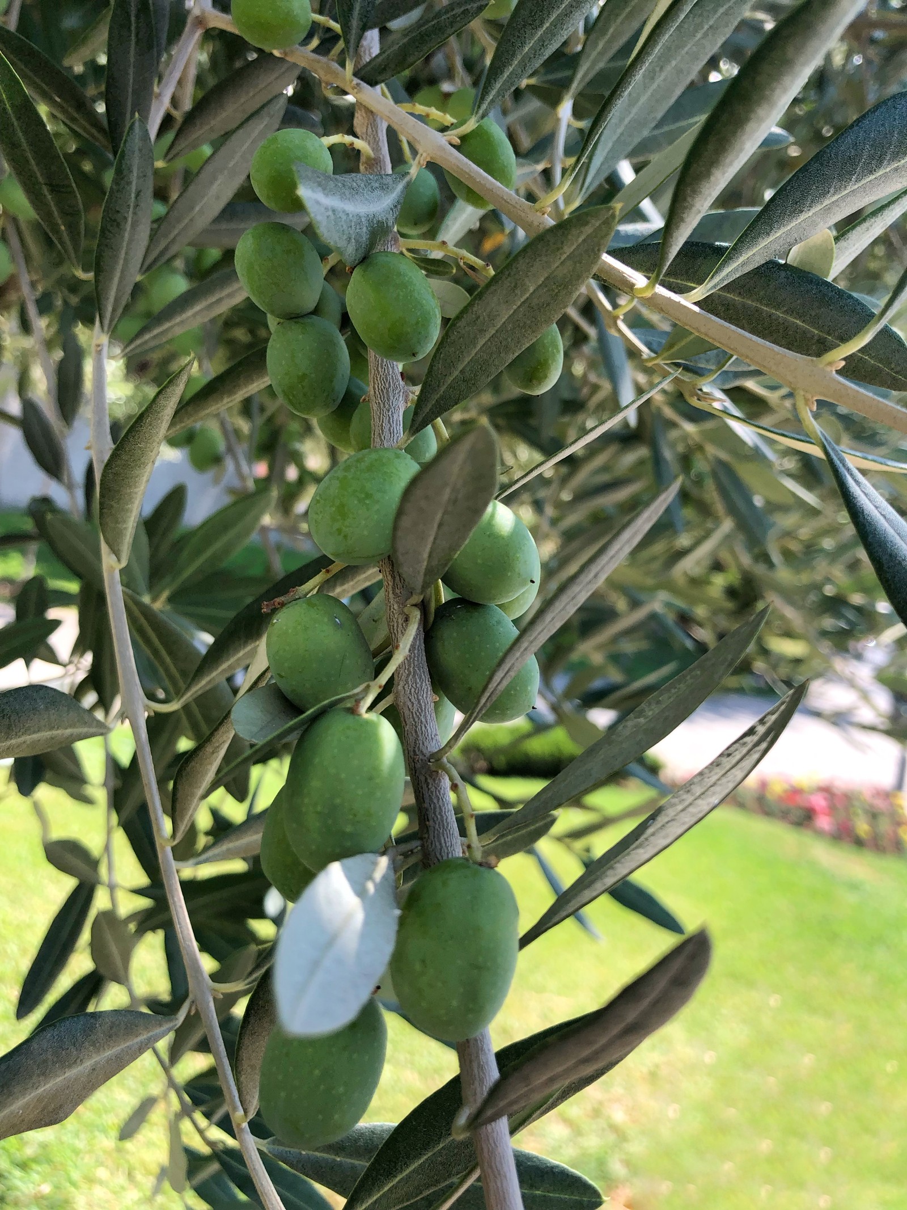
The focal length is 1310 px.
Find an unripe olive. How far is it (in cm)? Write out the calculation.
Pixel: (456, 949)
Edge pixels: (441, 1038), (468, 861)
Size in the image = sqrt((468 - 441)^2 + (1038 - 861)^2) = 179 px
Actual size ≈ 2.4 cm
Distance = focal length * actual size / size in the image = 1310 * 2.4 / 179 = 17.6 cm
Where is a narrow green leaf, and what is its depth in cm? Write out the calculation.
Pixel: (641, 726)
Edge pixels: (491, 835), (767, 615)
Size in the image = sqrt((767 - 491)^2 + (835 - 615)^2) = 353 px
Actual size ≈ 5.3 cm
Distance = focal length * actual size / size in the image = 1310 * 5.3 / 353 = 19.7 cm
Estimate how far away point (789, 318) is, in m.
0.221
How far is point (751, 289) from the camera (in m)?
0.222
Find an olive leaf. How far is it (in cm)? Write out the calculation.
Pixel: (673, 814)
Edge pixels: (520, 945), (805, 691)
Size in the image = sqrt((805 - 520)^2 + (945 - 691)^2) = 382 px
Actual size ≈ 5.5 cm
Distance = focal length * actual size / size in the image = 1310 * 5.5 / 382 = 18.9 cm
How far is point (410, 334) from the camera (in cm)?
20.8
